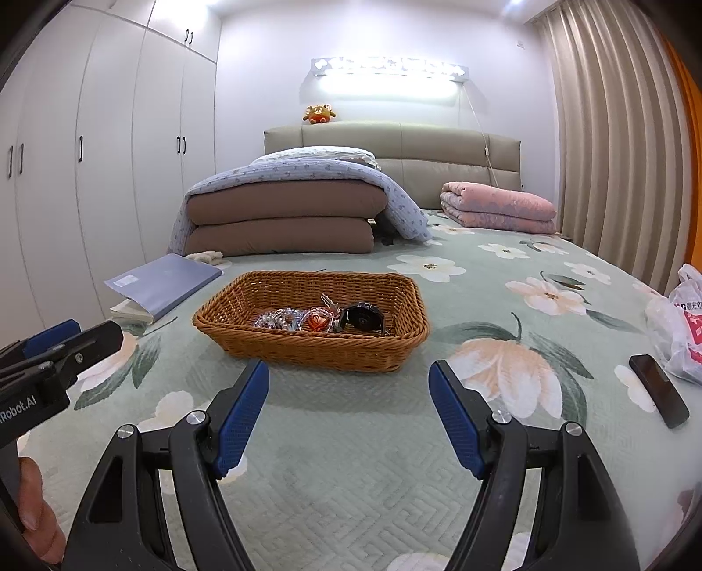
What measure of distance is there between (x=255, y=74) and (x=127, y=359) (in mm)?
2233

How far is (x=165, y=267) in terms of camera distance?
54.1cm

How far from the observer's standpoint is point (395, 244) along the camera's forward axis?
2.785 ft

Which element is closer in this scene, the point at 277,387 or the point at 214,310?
the point at 277,387

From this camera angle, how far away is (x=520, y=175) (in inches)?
61.30

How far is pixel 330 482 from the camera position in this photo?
0.579 feet

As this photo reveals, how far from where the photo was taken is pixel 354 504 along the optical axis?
0.518 ft

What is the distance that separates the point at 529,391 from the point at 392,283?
0.253m

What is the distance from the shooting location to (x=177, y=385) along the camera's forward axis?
267 millimetres

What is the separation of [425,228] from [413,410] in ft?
2.174

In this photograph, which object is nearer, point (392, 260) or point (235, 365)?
point (235, 365)

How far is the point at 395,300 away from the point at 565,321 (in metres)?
0.327

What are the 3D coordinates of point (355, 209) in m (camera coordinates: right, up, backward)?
(0.016, 0.236, -0.744)

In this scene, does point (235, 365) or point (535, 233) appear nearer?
point (235, 365)

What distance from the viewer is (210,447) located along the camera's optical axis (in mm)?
64

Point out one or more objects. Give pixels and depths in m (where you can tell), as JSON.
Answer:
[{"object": "dark watch", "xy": [362, 318], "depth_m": 0.337}, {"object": "plastic bag", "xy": [680, 325]}, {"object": "wicker basket", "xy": [307, 347], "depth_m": 0.282}, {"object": "bed", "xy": [351, 482], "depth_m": 0.176}, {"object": "jewelry", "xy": [289, 318], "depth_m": 0.359}, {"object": "dark phone", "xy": [658, 390]}]

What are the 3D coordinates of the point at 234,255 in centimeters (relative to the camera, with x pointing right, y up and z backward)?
(-35.3, 11.3, -76.9)

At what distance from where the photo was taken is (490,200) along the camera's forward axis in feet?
3.716
